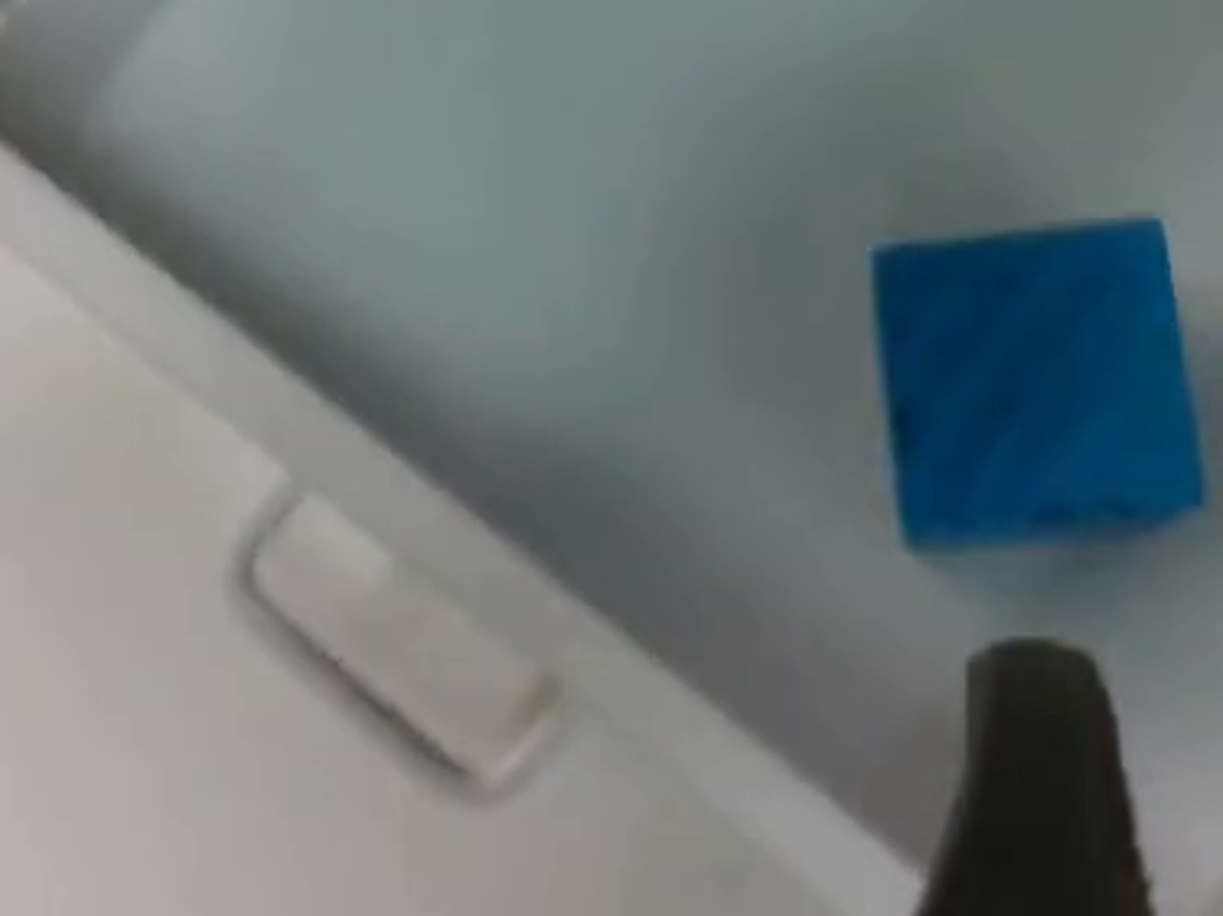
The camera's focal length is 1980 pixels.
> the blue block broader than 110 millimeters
No.
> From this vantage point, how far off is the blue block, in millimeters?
319 millimeters.
